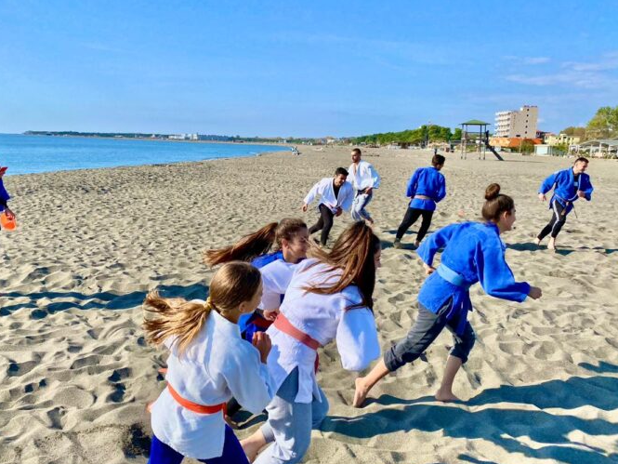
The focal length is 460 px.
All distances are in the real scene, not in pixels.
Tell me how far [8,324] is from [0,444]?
212 centimetres

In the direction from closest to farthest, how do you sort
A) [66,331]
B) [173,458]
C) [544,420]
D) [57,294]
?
[173,458] → [544,420] → [66,331] → [57,294]

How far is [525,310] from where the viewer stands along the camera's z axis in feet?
18.1

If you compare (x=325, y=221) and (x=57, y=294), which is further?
(x=325, y=221)

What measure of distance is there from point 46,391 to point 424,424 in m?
2.84

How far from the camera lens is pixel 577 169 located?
27.0 ft

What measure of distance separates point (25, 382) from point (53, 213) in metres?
8.65

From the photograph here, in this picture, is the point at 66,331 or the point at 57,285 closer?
the point at 66,331

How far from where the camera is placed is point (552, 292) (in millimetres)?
6235

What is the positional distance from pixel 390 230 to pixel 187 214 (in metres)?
4.97

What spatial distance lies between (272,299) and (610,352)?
360cm

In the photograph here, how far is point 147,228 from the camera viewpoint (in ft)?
30.9

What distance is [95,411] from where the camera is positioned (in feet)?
10.7

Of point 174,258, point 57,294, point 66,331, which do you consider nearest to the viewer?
point 66,331

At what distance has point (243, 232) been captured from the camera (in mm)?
9475

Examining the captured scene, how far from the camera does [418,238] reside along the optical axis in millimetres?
8399

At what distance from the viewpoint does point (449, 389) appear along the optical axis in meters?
3.71

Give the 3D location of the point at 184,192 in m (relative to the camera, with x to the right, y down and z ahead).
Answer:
(-4.37, -1.37, 16.03)

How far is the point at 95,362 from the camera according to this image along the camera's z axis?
3.95 meters

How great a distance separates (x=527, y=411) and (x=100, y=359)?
3.49 meters

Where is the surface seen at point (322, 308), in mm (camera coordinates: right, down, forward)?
(68, 377, 2310)

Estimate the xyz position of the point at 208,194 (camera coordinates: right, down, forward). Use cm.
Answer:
(-342, -127, 1557)

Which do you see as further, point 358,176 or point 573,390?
point 358,176
